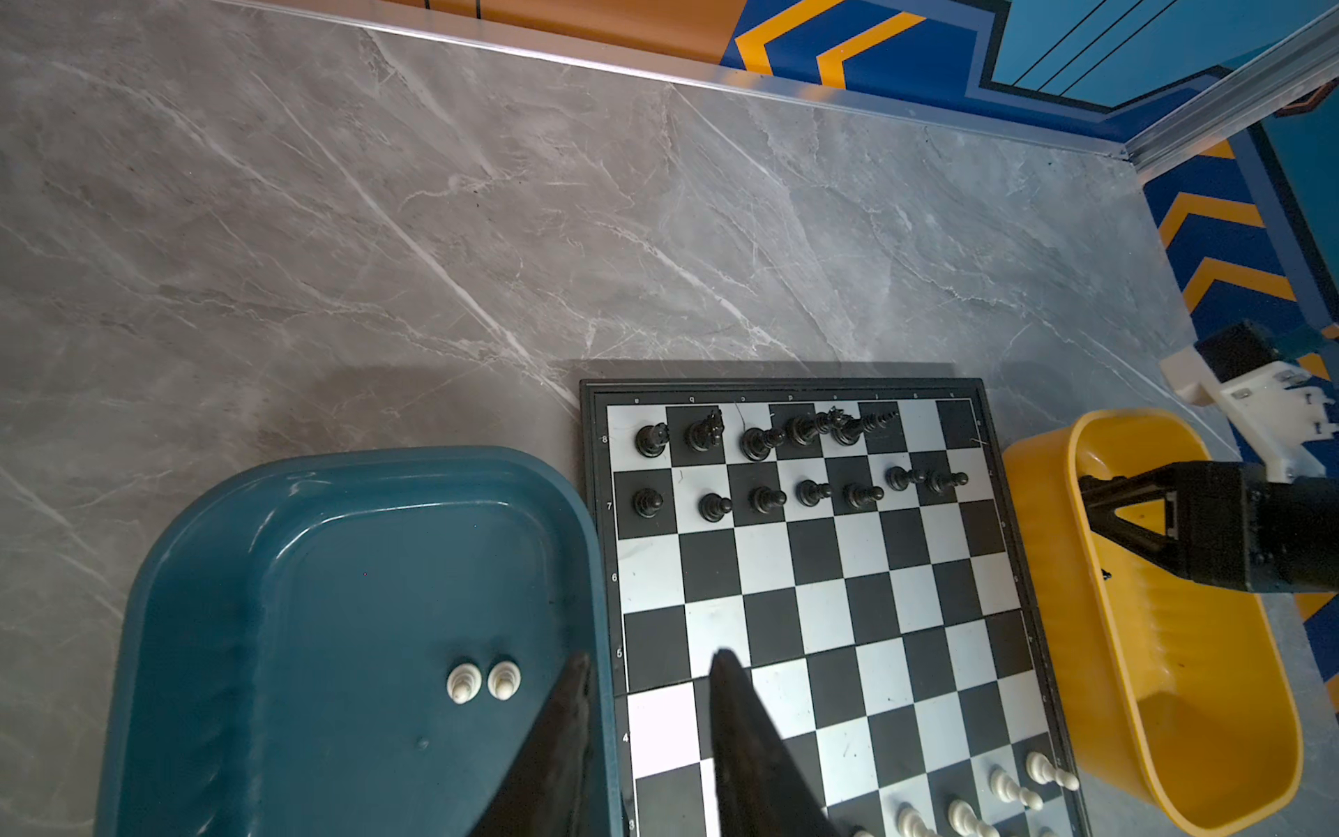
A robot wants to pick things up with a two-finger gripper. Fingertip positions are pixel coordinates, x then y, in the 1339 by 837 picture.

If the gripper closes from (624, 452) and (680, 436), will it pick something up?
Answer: Yes

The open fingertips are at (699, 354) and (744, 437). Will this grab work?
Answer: No

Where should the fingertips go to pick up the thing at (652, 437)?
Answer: [[628, 452], [674, 431]]

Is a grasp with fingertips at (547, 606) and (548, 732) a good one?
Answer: No

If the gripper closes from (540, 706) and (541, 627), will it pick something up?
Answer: No

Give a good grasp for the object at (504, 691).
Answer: [[468, 618], [468, 751]]

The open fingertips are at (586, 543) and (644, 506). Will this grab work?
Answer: No

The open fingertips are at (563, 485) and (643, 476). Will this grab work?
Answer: No

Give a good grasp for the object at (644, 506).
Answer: [[620, 508], [671, 497]]

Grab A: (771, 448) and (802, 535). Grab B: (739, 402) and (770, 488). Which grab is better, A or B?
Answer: B

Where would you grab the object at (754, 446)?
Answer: [[742, 407], [774, 479]]

